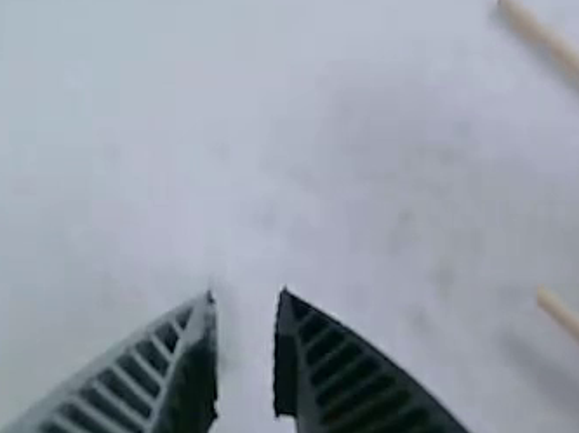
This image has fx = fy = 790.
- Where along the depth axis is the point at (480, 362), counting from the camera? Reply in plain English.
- Approximately 0.187 m.
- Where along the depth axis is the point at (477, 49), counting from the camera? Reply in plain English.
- Approximately 0.222 m.
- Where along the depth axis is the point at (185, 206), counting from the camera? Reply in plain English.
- Approximately 0.219 m.
